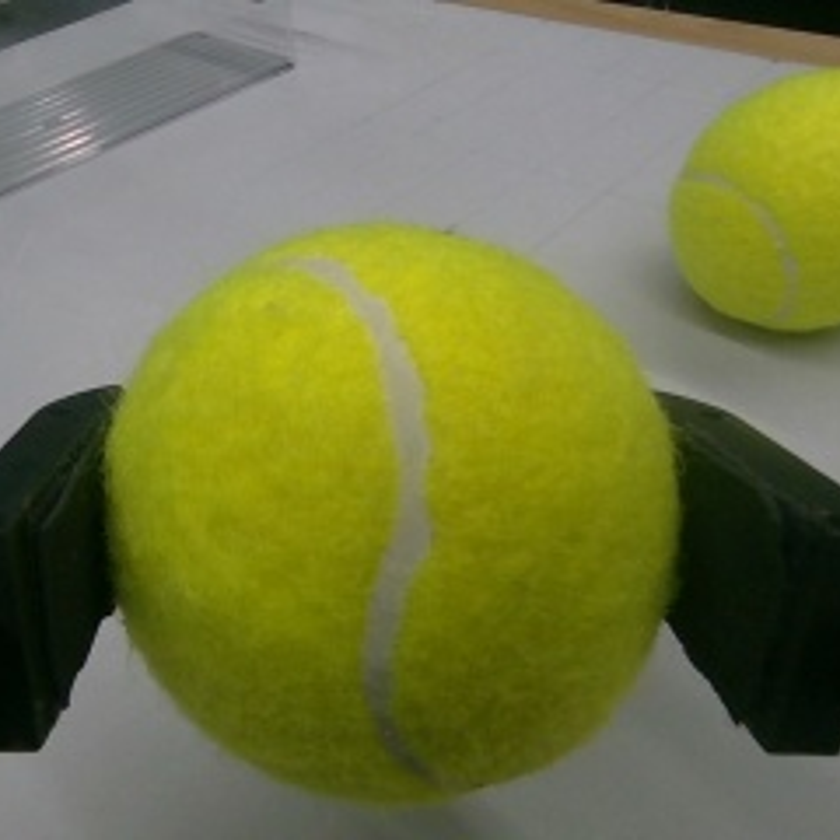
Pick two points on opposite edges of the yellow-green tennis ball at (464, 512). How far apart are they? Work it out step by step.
Physical span ~ 5.0 cm
Endpoints: (110, 512), (677, 512)
Span in pixels = 677 - 110 = 567 px
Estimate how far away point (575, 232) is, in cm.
26.3
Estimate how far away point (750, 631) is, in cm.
6.3
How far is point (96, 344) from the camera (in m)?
0.243
